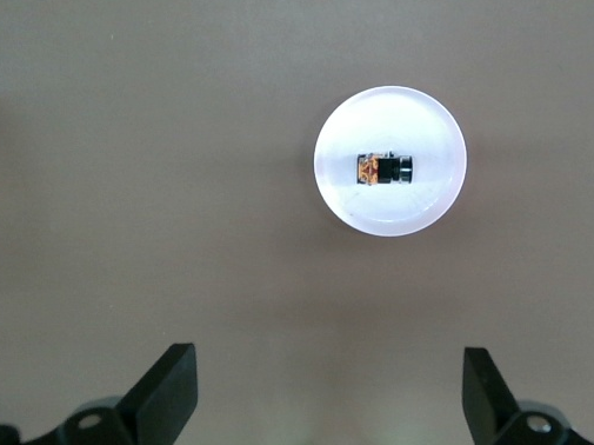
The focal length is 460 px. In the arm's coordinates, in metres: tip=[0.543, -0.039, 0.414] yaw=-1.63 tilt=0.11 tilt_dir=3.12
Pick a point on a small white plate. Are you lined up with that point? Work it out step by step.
Small white plate: pixel (391, 211)
Going straight down, the gripper lands at: (350, 167)
Error right in the picture ≈ 0.052 m
Error up in the picture ≈ -0.058 m
Picture right, in the arm's axes = (cos(yaw), sin(yaw)) = (cos(-1.63), sin(-1.63)) = (-0.059, -0.998)
Picture up, in the arm's axes = (-sin(yaw), cos(yaw)) = (0.998, -0.059)
Move = error right × picture right + error up × picture up = 0.052 × (-0.059, -0.998) + (-0.058) × (0.998, -0.059) = (-0.061, -0.048) m
Target = tip + move = (0.543, -0.039) + (-0.061, -0.048) = (0.482, -0.087) m
Distance to move = √((-0.061)² + (-0.048)²) = 0.078 m
Lined up (within 0.02 m)? 0.078 ≥ 0.02, so no
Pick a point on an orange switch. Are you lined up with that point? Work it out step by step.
Orange switch: pixel (385, 168)
Going straight down, the gripper lands at: (350, 167)
Error right in the picture ≈ 0.042 m
Error up in the picture ≈ 0.002 m
Picture right, in the arm's axes = (cos(yaw), sin(yaw)) = (cos(-1.63), sin(-1.63)) = (-0.059, -0.998)
Picture up, in the arm's axes = (-sin(yaw), cos(yaw)) = (0.998, -0.059)
Move = error right × picture right + error up × picture up = 0.042 × (-0.059, -0.998) + 0.002 × (0.998, -0.059) = (0.000, -0.042) m
Target = tip + move = (0.543, -0.039) + (0.000, -0.042) = (0.543, -0.081) m
Distance to move = √(0.000² + (-0.042)²) = 0.042 m
Lined up (within 0.02 m)? 0.042 ≥ 0.02, so no
